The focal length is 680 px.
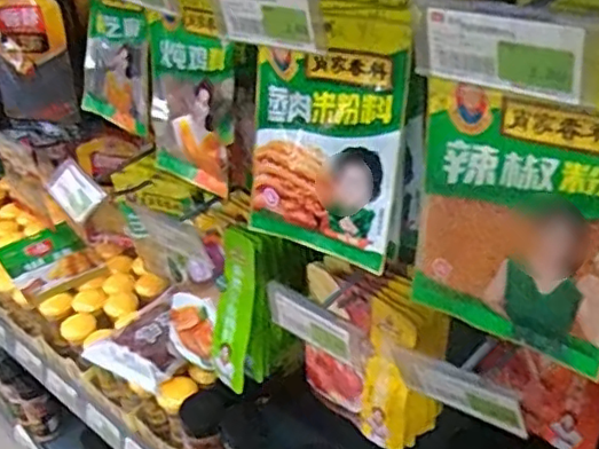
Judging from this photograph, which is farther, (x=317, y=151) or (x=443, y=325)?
(x=443, y=325)

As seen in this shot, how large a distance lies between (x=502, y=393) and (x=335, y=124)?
22.4 centimetres

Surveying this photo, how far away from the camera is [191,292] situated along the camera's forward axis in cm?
75.1

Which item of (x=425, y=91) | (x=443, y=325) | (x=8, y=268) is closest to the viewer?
(x=425, y=91)

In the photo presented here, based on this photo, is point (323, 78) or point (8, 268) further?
point (8, 268)

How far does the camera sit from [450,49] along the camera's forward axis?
359 millimetres

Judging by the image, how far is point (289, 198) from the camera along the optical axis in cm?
55.2

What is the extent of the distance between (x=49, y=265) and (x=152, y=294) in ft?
0.61

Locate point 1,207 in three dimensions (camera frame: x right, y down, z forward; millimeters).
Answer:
(-535, -30, 1194)

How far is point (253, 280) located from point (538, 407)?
0.30 meters

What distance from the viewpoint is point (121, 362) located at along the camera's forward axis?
2.779 ft

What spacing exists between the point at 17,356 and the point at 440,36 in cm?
95.0

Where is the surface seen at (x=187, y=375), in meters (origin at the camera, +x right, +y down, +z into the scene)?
(-0.141, 0.189, 0.845)

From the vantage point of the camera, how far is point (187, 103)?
2.002 feet

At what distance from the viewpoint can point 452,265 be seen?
48.9 cm

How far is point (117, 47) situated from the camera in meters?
0.72

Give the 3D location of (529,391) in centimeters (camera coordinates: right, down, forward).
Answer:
(21.6, 15.7, 64.6)

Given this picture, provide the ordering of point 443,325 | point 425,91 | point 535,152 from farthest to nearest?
point 443,325, point 425,91, point 535,152

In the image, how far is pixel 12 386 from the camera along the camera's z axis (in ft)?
3.74

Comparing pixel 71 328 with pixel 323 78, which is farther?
pixel 71 328

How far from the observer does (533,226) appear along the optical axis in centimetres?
43.2

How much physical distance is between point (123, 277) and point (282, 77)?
1.967 ft

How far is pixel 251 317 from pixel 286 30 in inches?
13.91
